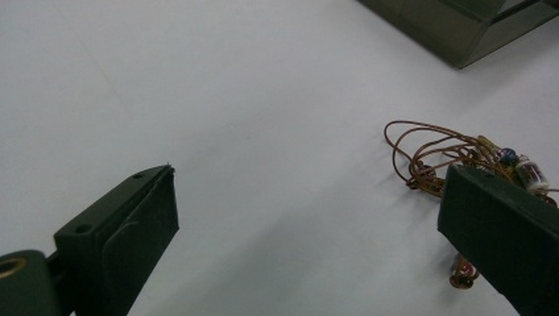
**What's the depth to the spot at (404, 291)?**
It's about 132 mm away.

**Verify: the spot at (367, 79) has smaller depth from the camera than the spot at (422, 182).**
no

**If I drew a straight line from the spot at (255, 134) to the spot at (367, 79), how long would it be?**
Estimated: 91 mm.

